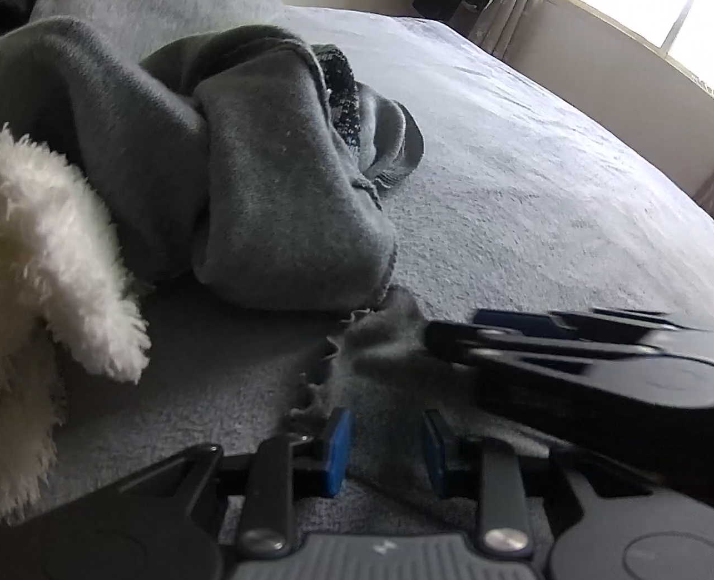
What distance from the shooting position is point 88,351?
0.264 feet

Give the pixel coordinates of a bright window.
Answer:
(693,1)

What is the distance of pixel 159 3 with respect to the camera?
0.669ft

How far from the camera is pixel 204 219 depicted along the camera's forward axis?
0.141 meters

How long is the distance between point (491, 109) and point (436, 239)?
48.8cm

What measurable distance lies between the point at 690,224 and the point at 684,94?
5.133ft

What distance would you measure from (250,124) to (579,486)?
144 mm

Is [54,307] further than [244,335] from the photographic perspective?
No

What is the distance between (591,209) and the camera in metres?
0.460

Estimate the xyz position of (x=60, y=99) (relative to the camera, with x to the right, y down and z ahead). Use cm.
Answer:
(-8.8, -5.7, 8.9)

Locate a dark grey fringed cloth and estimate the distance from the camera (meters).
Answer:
[382, 351], 0.184 meters

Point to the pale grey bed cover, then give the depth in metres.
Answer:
(555, 196), 0.440 metres

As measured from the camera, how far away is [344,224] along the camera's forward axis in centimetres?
16.2

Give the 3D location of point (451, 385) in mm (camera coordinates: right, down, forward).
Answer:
(42, 42, 178)

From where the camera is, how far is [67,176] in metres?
0.092

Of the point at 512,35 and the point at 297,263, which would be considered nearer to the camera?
the point at 297,263

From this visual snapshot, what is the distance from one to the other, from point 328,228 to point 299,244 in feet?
0.047

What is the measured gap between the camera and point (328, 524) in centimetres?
13.1

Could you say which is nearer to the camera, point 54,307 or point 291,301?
point 54,307

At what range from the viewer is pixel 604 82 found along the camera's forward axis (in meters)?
1.792
